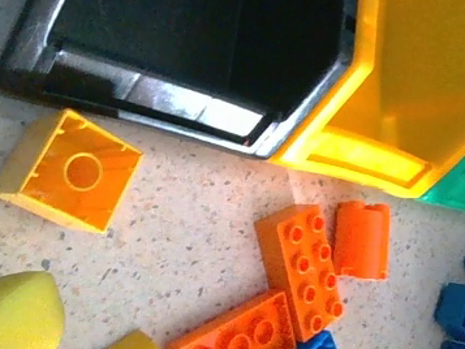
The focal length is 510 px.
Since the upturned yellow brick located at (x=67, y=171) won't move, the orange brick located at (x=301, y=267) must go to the left in the image to meet it.
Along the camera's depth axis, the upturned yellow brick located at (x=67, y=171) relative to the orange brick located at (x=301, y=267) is closer.
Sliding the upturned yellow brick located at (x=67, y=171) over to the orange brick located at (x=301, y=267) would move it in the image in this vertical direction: down.
